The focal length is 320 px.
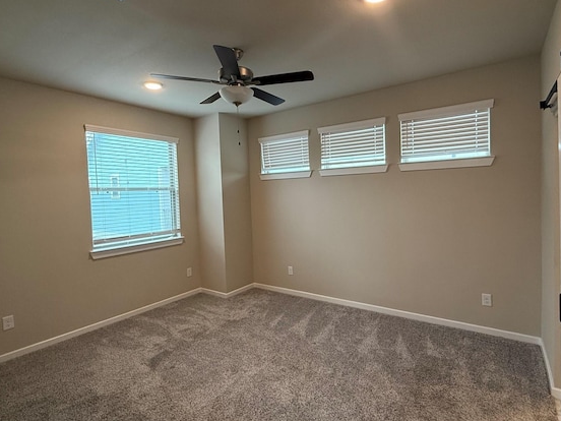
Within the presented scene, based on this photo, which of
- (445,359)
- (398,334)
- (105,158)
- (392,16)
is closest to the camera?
(392,16)

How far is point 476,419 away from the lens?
200cm

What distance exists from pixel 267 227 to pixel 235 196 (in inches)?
25.4

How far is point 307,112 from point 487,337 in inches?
125

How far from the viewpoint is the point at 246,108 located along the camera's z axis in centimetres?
419

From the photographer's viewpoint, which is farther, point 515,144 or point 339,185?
point 339,185

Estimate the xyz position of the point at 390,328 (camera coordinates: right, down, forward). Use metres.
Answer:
(1.14, 1.21, 3.29)

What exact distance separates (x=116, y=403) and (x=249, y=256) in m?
2.70

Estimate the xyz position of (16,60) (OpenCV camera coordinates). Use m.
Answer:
(-2.09, -1.19, 2.61)

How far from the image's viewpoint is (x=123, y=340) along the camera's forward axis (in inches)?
132

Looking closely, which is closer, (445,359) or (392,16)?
(392,16)

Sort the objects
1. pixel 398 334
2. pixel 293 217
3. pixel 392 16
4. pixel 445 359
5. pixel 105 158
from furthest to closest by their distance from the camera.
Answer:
pixel 293 217
pixel 105 158
pixel 398 334
pixel 445 359
pixel 392 16

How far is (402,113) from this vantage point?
11.2 ft

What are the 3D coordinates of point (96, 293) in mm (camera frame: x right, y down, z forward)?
(-2035, 914, 3666)

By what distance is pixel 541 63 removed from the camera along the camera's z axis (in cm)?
263

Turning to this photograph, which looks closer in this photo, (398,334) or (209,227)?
(398,334)

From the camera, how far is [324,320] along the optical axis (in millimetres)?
3591

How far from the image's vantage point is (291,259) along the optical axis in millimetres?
4498

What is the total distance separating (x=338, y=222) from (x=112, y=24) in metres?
2.95

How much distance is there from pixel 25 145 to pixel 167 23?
204 centimetres

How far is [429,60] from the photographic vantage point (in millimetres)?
2782

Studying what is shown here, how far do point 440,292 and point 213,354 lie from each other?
2344 millimetres

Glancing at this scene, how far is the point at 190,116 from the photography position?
4.56m
